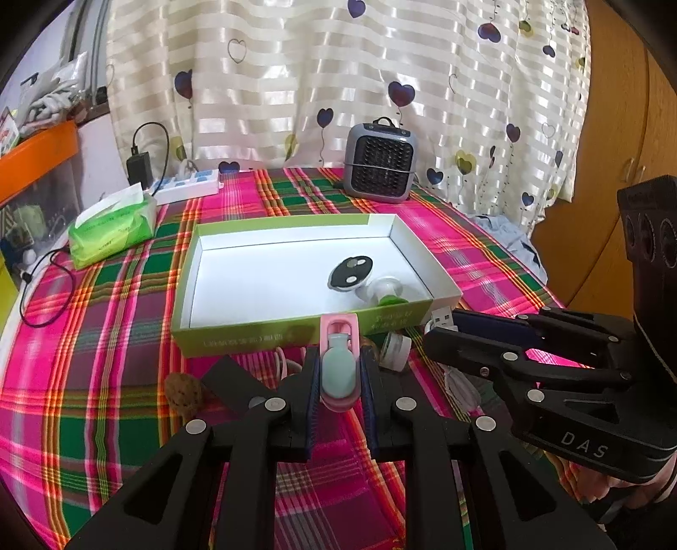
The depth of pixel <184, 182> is 0.374 m.
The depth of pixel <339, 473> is 0.131 m.
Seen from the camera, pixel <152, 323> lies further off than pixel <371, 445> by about 0.122 m.
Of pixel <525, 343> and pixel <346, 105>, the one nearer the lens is pixel <525, 343>.
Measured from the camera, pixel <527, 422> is 0.063 m away.
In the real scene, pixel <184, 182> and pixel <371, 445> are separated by 0.476 m, point to point.
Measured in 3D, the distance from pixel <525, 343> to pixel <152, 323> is 0.284 m.
